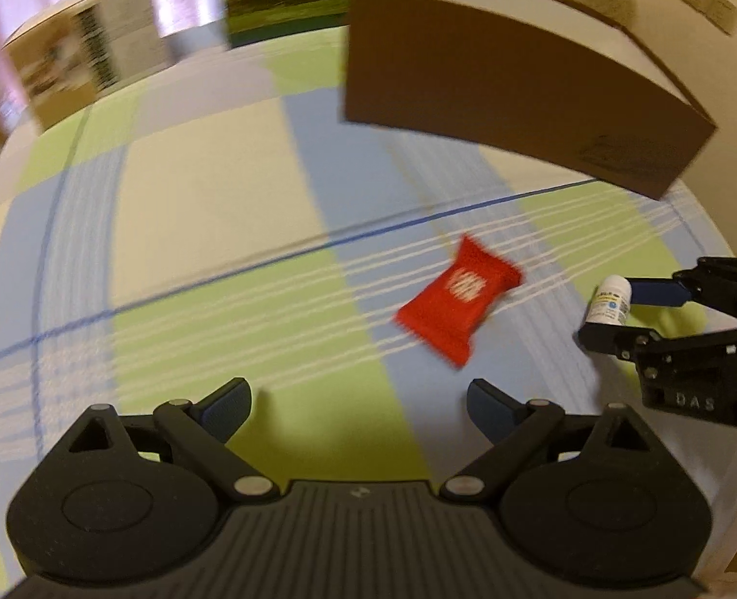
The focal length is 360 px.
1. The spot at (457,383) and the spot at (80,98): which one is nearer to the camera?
The spot at (457,383).
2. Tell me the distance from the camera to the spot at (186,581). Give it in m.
Approx. 0.034 meters.
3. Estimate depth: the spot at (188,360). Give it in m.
Approx. 0.178 meters.
